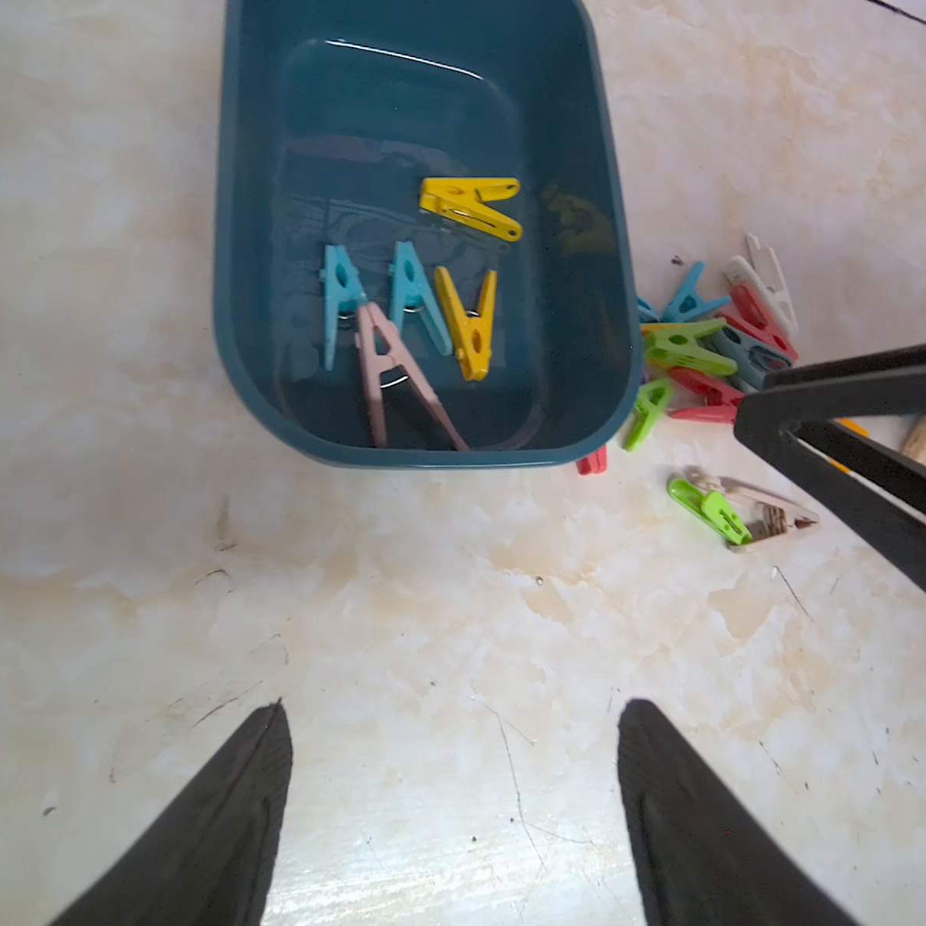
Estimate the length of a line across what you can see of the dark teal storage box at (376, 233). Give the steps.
Physical span ≈ 16.4 cm
Opposite edges: (216, 233), (626, 233)
Apparent span = 626 - 216 = 410 px
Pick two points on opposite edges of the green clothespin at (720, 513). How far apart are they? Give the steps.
Physical span ≈ 4.8 cm
Opposite edges: (676, 479), (751, 538)
Apparent span = √((751 - 676)² + (538 - 479)²) = 95 px
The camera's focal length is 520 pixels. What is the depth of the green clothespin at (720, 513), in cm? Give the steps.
Depth = focal length × physical span / apparent span = 520 × 4.8 / 95 = 26.3 cm
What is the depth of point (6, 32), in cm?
23.5
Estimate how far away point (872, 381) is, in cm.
14.0
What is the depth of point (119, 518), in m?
0.204
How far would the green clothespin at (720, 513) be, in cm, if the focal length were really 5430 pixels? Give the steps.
Depth = focal length × physical span / apparent span = 5430 × 4.8 / 95 = 274.4 cm
